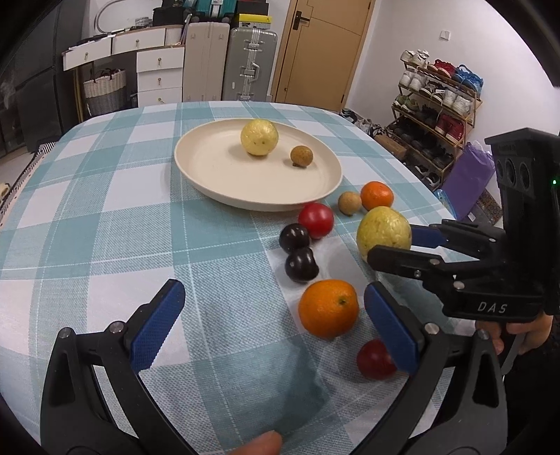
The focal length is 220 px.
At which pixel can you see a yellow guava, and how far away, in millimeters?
(259, 137), 280 millimeters

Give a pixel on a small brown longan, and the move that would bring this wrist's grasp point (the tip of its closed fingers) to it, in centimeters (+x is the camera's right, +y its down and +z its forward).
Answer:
[301,155], offset (3.9, -12.6, 16.7)

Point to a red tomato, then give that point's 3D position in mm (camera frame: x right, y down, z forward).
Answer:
[317,219], at (42, 1, 207)

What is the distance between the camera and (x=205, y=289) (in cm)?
16.4

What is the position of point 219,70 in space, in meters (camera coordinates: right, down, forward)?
(-0.409, -1.121, 1.305)

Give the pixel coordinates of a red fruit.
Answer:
(375,359)

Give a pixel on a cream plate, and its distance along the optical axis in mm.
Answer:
(217, 182), 253 mm

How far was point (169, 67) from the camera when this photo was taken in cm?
116.6

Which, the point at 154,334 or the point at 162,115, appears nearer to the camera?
the point at 154,334

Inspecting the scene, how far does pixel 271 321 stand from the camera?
0.511ft

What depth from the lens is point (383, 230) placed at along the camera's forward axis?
0.169 metres

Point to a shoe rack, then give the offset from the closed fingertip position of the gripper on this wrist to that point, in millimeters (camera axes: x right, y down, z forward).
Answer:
(434,116), offset (1379, -922, 1175)

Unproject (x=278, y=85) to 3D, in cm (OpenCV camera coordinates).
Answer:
(5.1, -147.0, 204.4)

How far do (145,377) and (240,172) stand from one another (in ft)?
0.829

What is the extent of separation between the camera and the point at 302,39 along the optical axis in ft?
5.483

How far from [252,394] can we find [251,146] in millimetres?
286

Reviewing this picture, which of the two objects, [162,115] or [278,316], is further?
[162,115]

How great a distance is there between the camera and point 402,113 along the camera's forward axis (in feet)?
4.995

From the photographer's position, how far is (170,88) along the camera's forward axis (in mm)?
1303

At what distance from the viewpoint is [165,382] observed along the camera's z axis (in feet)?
0.336

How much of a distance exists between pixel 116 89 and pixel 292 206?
1842mm

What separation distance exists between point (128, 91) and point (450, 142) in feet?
8.769

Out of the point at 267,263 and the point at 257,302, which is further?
the point at 267,263
